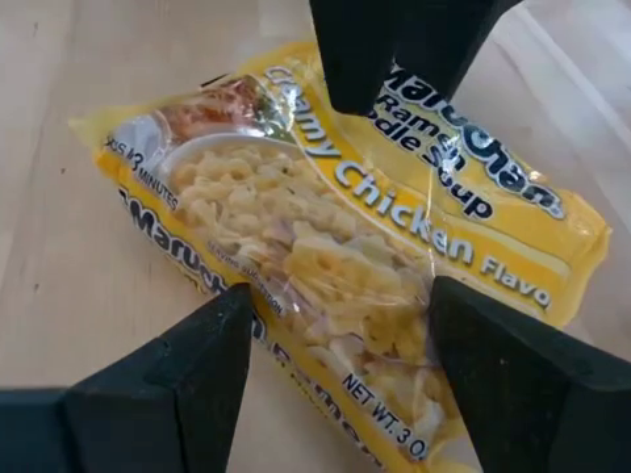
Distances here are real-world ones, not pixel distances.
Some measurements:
point <257, 200> → point <37, 82> length - 12.3 cm.
point <617, 256> to point <517, 396> dist - 12.5 cm.
point <488, 451> or point <280, 237> farther away - Point <280, 237>.
distance camera to point <257, 200> - 11.5 cm.
